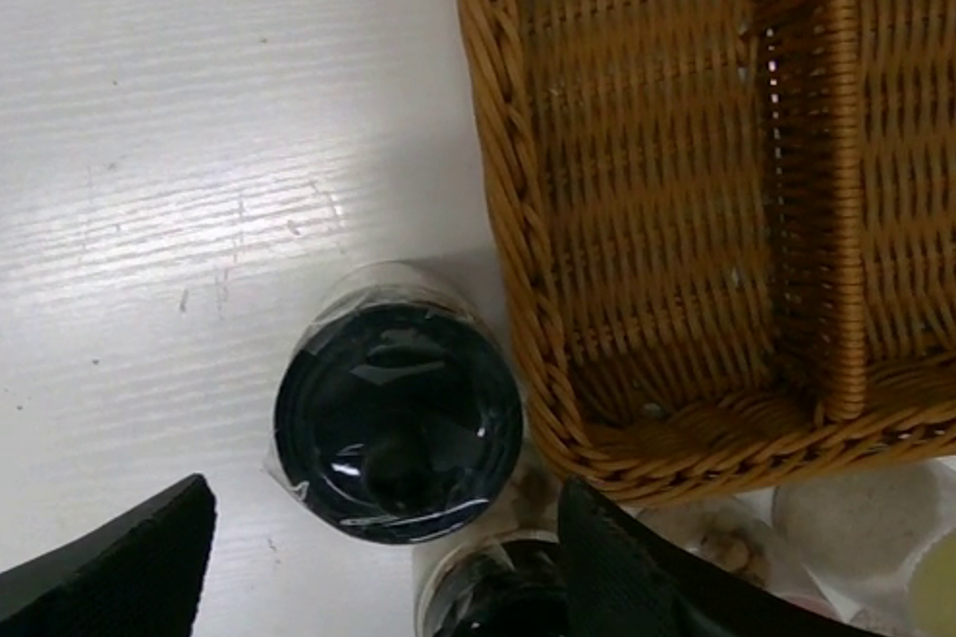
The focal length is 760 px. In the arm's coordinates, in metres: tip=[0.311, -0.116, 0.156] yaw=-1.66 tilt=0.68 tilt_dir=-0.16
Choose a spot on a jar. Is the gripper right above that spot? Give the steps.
Jar: at (906, 539)
Where the gripper would land: (379, 445)
Offset right in the image ≈ 0.172 m
Offset up in the image ≈ -0.047 m
Image right, in the arm's axes = (cos(yaw), sin(yaw)) = (cos(-1.66), sin(-1.66)) = (-0.089, -0.996)
Image up, in the arm's axes = (-sin(yaw), cos(yaw)) = (0.996, -0.089)
Move = offset right × image right + offset up × image up = 0.172 × (-0.089, -0.996) + (-0.047) × (0.996, -0.089) = (-0.062, -0.167) m
Goal = tip + move = (0.311, -0.116) + (-0.062, -0.167) = (0.249, -0.283) m
Distance to move = √((-0.062)² + (-0.167)²) = 0.178 m
Lined up (within 0.02 m)? 0.178 ≥ 0.02, so no
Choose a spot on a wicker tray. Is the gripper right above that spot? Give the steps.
Wicker tray: at (756, 176)
Where the gripper would land: (379, 445)
Offset right in the image ≈ 0.136 m
Offset up in the image ≈ 0.070 m
Image right, in the arm's axes = (cos(yaw), sin(yaw)) = (cos(-1.66), sin(-1.66)) = (-0.089, -0.996)
Image up, in the arm's axes = (-sin(yaw), cos(yaw)) = (0.996, -0.089)
Move = offset right × image right + offset up × image up = 0.136 × (-0.089, -0.996) + 0.070 × (0.996, -0.089) = (0.058, -0.142) m
Goal = tip + move = (0.311, -0.116) + (0.058, -0.142) = (0.369, -0.258) m
Distance to move = √(0.058² + (-0.142)²) = 0.153 m
Lined up (within 0.02 m)? 0.153 ≥ 0.02, so no
